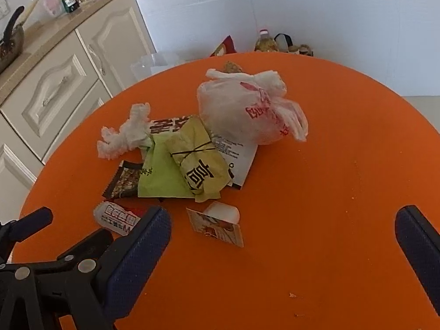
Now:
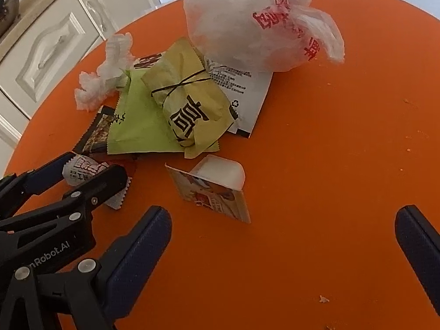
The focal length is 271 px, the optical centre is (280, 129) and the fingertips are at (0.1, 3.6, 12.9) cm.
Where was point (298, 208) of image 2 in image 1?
[275, 237]
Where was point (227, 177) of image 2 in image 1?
[228, 216]
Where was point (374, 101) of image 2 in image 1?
[330, 165]
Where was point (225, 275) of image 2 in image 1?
[226, 281]
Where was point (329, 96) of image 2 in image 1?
[298, 161]
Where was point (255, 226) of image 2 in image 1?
[247, 249]
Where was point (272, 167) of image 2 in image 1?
[258, 210]
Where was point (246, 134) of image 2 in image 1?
[239, 187]
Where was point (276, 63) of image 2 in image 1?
[260, 139]
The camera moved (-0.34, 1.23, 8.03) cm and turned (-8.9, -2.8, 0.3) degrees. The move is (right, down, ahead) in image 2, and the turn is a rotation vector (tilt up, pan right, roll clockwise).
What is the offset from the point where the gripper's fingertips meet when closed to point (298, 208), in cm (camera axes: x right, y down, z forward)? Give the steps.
Same point in image 1: (275, 237)
Lens distortion: too large to triangulate
Depth ≈ 14.8 cm
Right of the camera = (x - centre x) · depth / focal length = (298 - 280) · 14.8 / 271 = 1.0 cm
Down from the camera = (y - centre y) · depth / focal length = (208 - 129) · 14.8 / 271 = 4.3 cm
From the fingertips = (right, down, depth) - fingertips = (1.0, 4.3, 14.8) - (0.1, 3.6, 12.9) = (0.9, 0.7, 1.9) cm
Between the fingers? no
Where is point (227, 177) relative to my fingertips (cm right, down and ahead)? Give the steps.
Same point in image 1: (228, 216)
Lens distortion: too large to triangulate
Depth ≈ 14.3 cm
Right of the camera = (x - centre x) · depth / focal length = (227 - 280) · 14.3 / 271 = -2.8 cm
Down from the camera = (y - centre y) · depth / focal length = (177 - 129) · 14.3 / 271 = 2.5 cm
From the fingertips = (right, down, depth) - fingertips = (-2.8, 2.5, 14.3) - (0.1, 3.6, 12.9) = (-2.9, -1.1, 1.4) cm
Between the fingers? no
